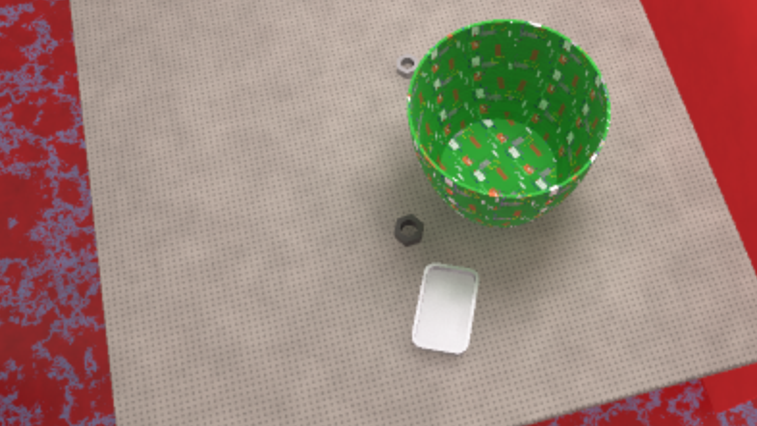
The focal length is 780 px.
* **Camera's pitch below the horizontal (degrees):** 67°
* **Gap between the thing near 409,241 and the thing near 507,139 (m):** 0.043 m
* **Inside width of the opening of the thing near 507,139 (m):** 0.248 m
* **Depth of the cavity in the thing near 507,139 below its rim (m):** 0.192 m
